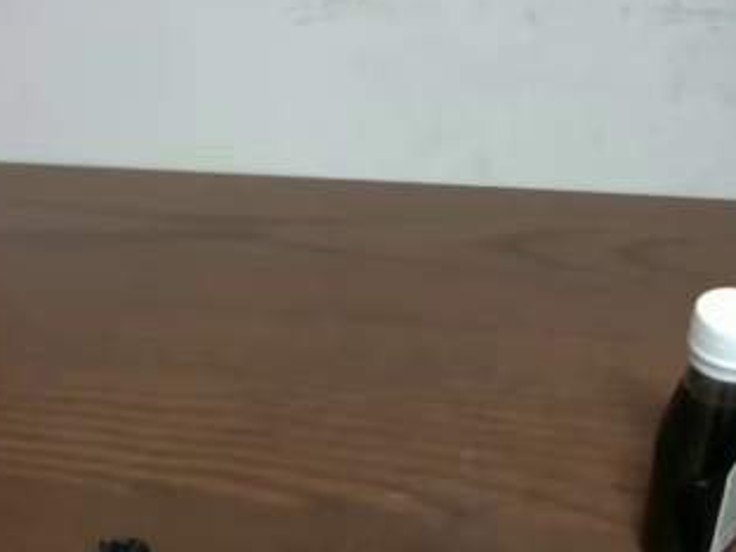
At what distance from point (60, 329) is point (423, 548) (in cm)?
27.3

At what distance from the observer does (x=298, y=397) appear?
40.2 centimetres

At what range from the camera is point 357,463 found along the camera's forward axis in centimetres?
35.5

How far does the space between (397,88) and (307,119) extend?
78 mm

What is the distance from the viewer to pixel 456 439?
36.3 cm

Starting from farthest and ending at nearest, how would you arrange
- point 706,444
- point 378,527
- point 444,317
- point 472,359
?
point 444,317 > point 472,359 > point 378,527 > point 706,444

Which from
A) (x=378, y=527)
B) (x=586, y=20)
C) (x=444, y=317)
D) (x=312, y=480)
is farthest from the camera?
(x=586, y=20)

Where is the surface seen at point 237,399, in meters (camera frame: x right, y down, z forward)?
(-0.064, 0.063, 0.405)

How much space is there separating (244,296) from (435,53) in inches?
8.84

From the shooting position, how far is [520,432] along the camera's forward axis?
1.185ft

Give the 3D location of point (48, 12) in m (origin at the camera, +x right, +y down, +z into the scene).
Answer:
(-0.235, -0.197, 0.631)

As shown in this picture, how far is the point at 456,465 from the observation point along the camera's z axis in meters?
0.347

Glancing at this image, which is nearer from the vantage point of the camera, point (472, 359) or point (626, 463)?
point (626, 463)

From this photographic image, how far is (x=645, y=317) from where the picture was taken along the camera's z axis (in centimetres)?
43.9

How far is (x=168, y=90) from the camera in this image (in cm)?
63.7

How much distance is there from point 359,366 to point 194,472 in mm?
103

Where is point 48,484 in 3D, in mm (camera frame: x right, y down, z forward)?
(-139, 93, 364)

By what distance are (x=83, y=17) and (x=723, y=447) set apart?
561 millimetres

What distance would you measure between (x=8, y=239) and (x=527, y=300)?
1.216 feet

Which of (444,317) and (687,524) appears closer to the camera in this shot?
(687,524)

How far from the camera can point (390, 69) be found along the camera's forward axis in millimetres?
578

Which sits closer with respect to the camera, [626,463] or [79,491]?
[626,463]

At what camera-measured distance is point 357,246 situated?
1.780 ft
